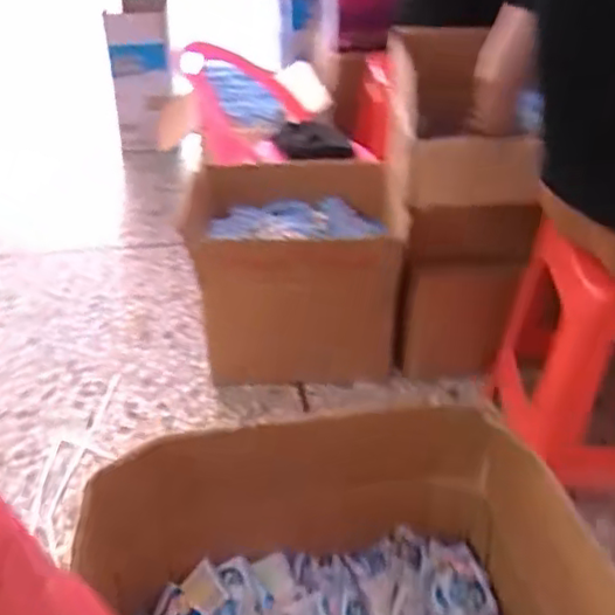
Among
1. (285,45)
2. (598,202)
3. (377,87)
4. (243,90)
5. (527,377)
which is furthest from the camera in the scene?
(285,45)

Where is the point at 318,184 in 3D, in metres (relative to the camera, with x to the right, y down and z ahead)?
(0.024, -0.269, 1.566)

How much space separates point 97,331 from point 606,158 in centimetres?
115.2

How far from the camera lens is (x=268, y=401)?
5.146ft

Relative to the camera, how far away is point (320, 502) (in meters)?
1.052

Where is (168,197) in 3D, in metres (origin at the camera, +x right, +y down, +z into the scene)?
(-0.417, -0.332, 2.156)

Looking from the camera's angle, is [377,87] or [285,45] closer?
[377,87]

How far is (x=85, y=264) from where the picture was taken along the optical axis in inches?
74.62

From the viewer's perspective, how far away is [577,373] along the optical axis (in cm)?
144.0

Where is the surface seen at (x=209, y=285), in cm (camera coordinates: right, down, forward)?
(-19.1, -4.3, 141.0)

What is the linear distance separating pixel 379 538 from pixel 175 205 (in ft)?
4.454

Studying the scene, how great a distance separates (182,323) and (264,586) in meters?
0.893

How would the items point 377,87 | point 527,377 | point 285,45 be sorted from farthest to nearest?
point 285,45 → point 377,87 → point 527,377

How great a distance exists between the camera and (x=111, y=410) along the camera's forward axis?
60.15 inches

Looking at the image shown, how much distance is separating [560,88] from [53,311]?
4.083ft

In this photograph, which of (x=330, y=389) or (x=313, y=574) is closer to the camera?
(x=313, y=574)

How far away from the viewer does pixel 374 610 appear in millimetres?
992

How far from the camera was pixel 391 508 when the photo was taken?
3.352 ft

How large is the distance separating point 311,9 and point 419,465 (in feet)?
5.409

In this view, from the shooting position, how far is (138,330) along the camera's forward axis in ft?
5.626

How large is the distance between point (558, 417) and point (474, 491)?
0.608 metres

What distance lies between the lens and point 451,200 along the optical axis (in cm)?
139.4

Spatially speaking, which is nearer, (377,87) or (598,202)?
(598,202)
